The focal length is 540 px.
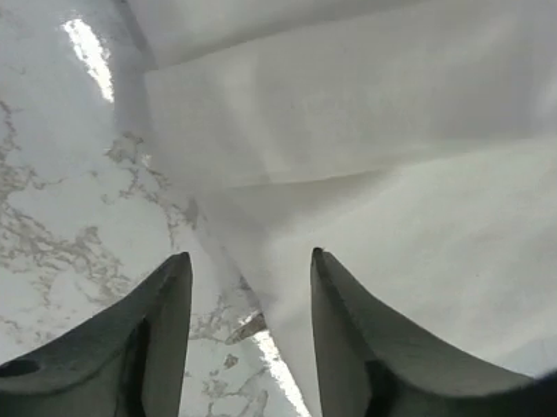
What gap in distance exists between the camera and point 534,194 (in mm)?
186

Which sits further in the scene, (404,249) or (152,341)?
(404,249)

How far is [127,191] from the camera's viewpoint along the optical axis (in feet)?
0.580

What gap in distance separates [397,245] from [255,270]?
0.051m

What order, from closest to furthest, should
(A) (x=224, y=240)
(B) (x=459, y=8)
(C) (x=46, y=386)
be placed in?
(C) (x=46, y=386), (B) (x=459, y=8), (A) (x=224, y=240)

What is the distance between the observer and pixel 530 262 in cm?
19.3

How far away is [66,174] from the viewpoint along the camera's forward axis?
17.0 cm

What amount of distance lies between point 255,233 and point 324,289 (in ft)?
0.162

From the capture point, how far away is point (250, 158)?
0.512 feet

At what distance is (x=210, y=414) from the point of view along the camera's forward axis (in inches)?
9.50

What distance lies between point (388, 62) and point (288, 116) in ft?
0.101

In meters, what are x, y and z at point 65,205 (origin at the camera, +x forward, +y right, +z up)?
(0.176, -0.070, 0.001)

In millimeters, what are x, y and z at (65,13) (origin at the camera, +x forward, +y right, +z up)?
(145, -59, 54)

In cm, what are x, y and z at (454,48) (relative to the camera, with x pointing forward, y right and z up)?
(15.2, 4.9, 4.5)

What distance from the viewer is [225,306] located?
0.210 metres

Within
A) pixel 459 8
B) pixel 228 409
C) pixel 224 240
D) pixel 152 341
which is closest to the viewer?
pixel 152 341

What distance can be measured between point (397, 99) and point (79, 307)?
0.135 metres

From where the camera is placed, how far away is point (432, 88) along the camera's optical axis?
0.500 ft

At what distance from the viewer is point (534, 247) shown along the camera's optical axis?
0.628 feet

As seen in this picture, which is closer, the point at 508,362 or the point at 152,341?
the point at 152,341

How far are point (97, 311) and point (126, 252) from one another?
0.029m

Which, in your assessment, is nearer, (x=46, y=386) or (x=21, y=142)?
(x=46, y=386)

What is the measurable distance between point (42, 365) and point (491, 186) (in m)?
0.155
